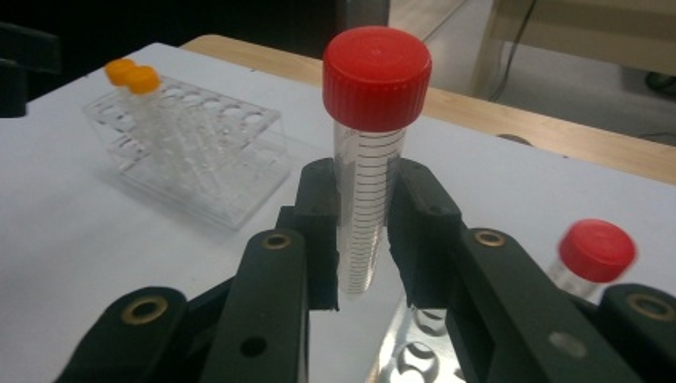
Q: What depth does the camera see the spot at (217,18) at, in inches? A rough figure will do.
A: ~45 inches
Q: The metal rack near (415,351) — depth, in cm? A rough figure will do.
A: ~15 centimeters
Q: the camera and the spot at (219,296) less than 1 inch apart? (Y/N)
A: N
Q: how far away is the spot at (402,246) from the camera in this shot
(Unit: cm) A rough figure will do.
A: ~9 centimeters
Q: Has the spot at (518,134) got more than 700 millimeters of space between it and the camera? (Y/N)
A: N
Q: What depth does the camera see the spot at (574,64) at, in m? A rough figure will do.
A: ~1.93 meters
